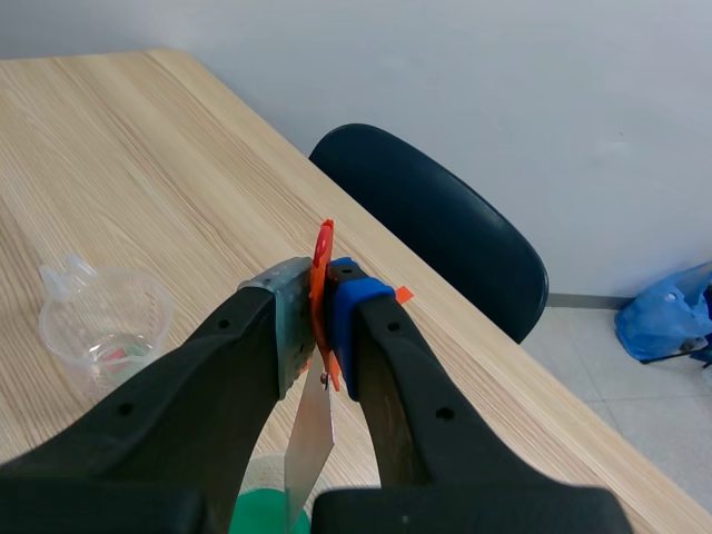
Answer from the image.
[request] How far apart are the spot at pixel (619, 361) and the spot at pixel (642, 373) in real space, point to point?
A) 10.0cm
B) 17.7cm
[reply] A
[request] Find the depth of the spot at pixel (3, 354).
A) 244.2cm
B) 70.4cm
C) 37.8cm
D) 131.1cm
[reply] C
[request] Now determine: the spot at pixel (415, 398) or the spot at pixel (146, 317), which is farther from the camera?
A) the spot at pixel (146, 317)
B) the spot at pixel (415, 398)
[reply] A
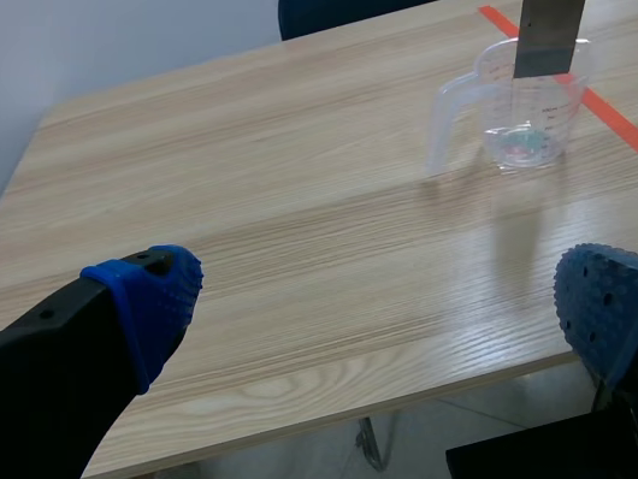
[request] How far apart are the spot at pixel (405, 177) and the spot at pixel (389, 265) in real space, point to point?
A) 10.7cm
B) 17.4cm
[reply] A
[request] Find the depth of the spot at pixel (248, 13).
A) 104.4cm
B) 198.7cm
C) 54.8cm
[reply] A
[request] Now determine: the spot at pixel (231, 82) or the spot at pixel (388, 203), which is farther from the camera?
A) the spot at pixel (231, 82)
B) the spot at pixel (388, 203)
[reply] A
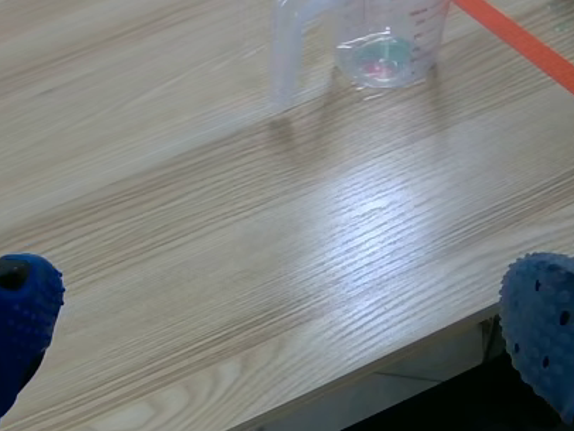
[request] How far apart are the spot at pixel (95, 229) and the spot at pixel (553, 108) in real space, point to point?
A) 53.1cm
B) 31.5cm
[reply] B
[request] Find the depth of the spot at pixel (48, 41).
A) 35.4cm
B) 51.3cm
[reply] B
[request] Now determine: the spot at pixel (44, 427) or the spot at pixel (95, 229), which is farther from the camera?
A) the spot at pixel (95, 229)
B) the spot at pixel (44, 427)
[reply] A
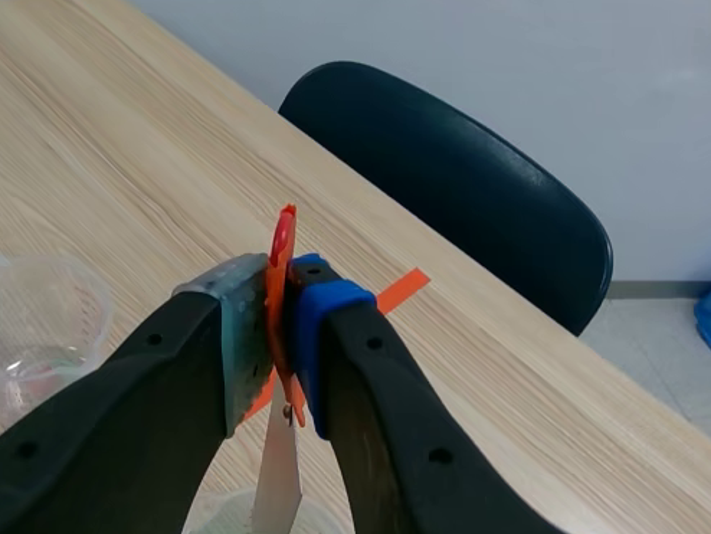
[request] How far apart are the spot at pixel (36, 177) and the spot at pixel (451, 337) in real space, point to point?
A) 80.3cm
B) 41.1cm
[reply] B
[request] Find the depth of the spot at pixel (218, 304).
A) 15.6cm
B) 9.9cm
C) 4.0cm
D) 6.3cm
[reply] B
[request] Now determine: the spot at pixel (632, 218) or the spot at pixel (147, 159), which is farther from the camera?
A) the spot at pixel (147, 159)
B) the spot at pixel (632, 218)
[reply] B
